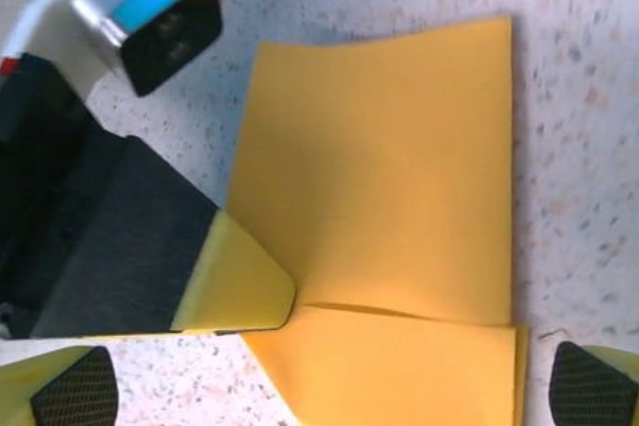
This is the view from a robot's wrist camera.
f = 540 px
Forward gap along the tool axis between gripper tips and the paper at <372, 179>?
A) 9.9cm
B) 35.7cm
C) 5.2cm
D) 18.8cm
A)

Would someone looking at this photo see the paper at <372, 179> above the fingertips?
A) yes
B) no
A)

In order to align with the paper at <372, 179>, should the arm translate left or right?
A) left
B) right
B)

